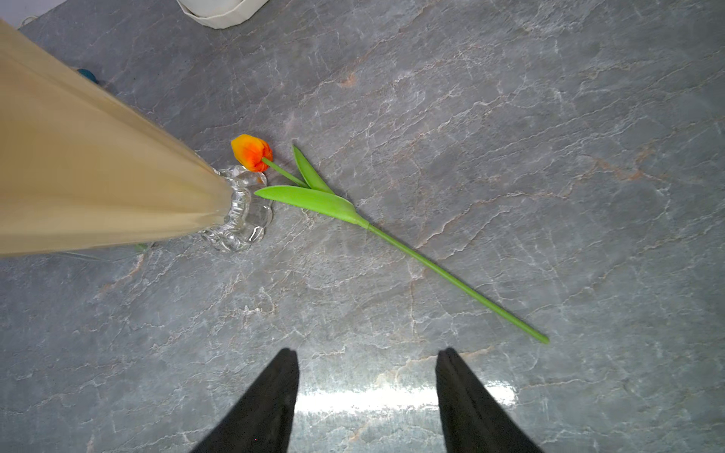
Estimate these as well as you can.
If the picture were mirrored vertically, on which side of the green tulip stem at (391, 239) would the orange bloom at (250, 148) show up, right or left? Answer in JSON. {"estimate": "left"}
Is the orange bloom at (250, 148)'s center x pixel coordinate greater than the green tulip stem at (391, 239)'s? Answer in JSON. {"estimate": "no"}
